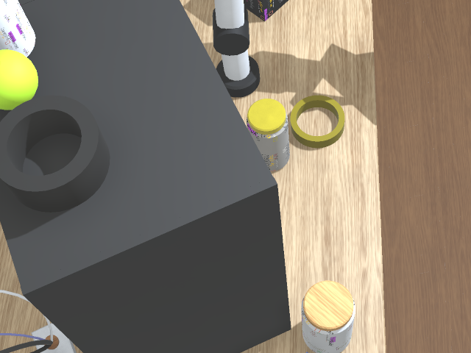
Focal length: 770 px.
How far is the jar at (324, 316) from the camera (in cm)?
111.1
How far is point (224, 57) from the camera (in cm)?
137.0
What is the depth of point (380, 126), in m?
2.16
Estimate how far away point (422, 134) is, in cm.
214.0
